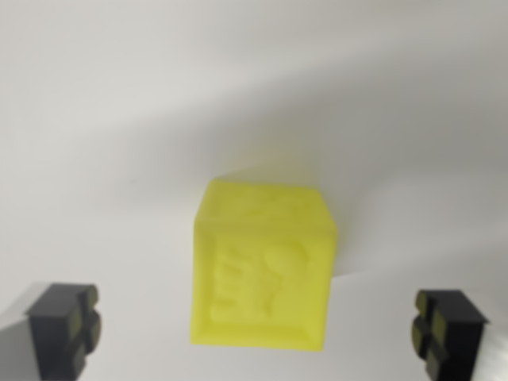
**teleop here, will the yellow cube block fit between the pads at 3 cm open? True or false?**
false

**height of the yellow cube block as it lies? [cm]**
5.6 cm

